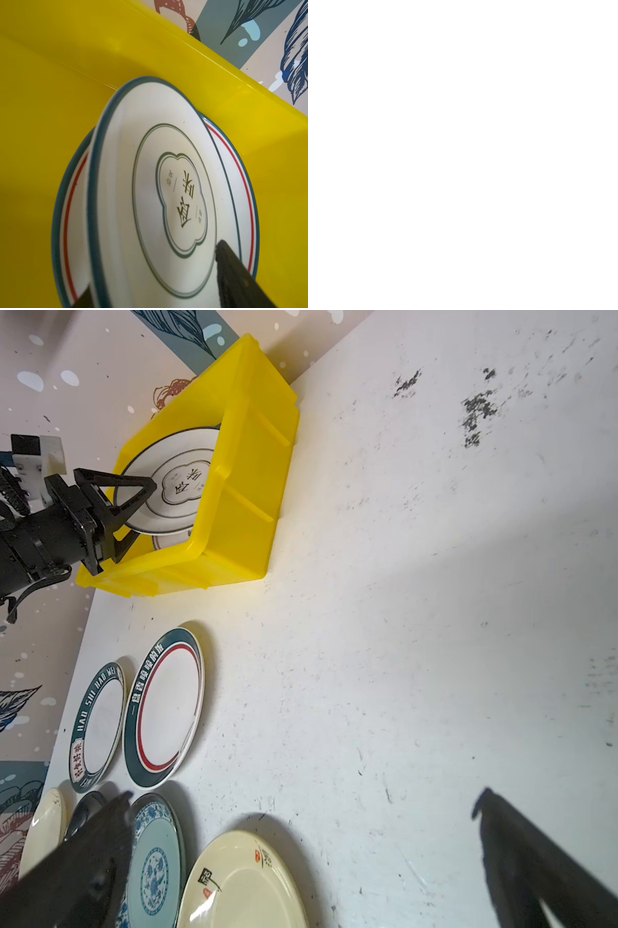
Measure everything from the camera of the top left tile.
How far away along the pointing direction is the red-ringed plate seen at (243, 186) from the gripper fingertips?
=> 9.4 centimetres
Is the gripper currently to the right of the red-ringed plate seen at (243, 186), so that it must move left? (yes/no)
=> no
